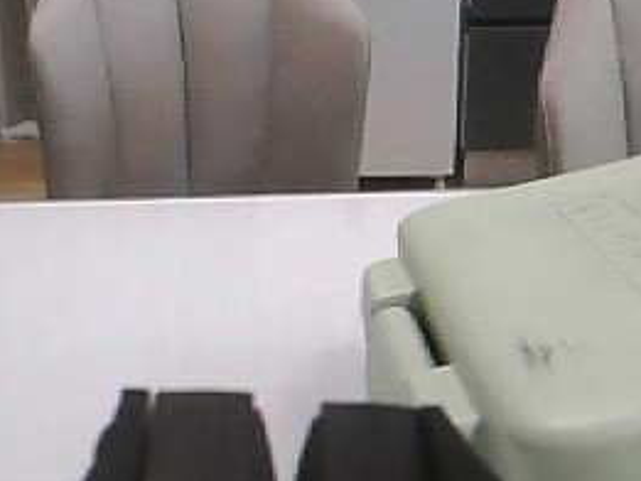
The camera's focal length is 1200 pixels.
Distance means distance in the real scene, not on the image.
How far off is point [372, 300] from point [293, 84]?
Around 1.250 metres.

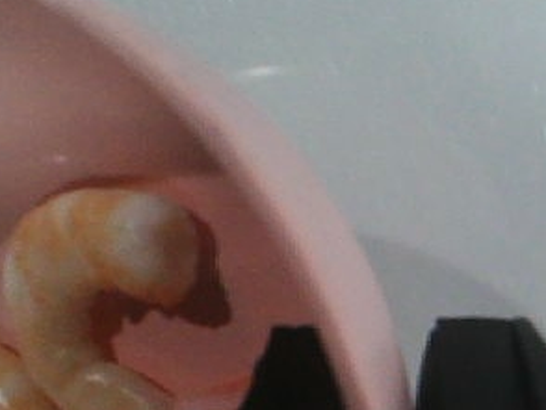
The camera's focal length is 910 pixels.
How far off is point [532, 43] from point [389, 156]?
Around 0.035 metres.

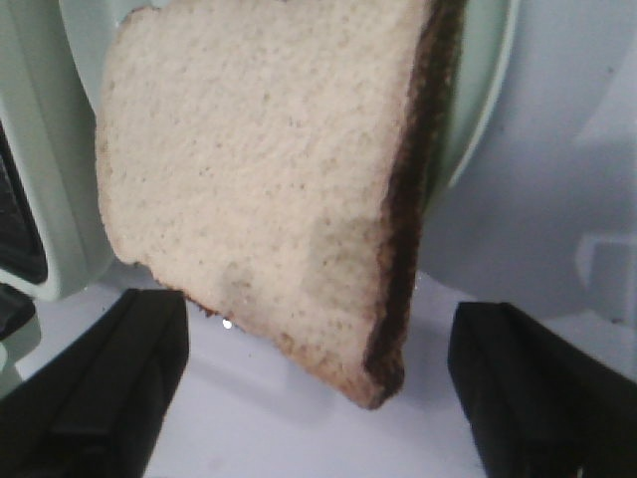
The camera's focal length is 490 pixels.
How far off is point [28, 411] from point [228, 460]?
Around 0.254 metres.

